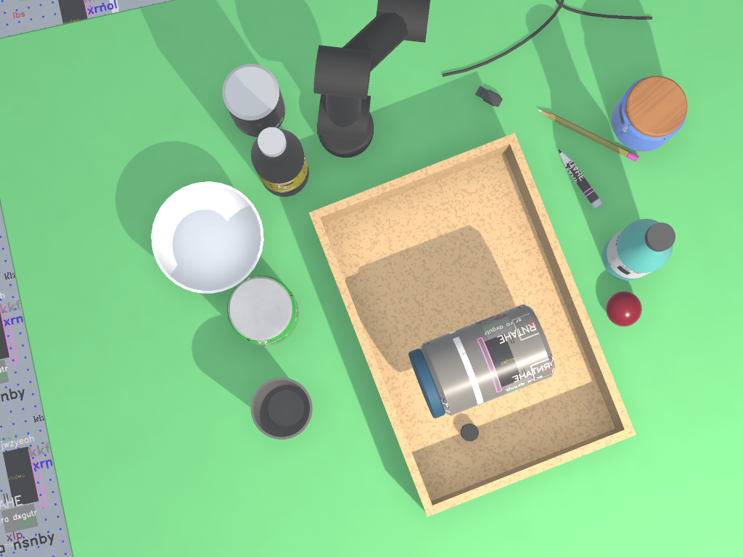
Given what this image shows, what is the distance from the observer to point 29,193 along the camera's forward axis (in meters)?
1.88

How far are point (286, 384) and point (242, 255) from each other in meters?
0.17

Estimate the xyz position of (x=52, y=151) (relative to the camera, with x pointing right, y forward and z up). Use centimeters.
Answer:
(-39.1, 188.6, 15.5)

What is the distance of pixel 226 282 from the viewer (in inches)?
72.67

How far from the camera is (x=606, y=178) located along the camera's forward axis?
1880mm

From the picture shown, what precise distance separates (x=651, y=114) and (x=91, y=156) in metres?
0.68

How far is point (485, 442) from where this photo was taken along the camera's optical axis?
185.2 cm

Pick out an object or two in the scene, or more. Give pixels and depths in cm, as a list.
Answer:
- USB stick [489,96]: 187.9 cm
- ball [623,308]: 182.5 cm

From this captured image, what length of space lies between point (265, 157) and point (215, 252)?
225 millimetres

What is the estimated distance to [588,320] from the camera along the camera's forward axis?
179.2 centimetres

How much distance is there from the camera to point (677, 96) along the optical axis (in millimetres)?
1783

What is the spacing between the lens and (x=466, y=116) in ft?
6.19

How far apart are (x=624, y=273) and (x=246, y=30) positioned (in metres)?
0.55

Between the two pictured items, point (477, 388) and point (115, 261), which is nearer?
point (477, 388)

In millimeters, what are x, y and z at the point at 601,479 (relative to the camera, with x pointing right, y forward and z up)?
(277, 1851, -243)

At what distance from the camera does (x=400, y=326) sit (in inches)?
73.38

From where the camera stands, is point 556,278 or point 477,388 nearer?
point 477,388
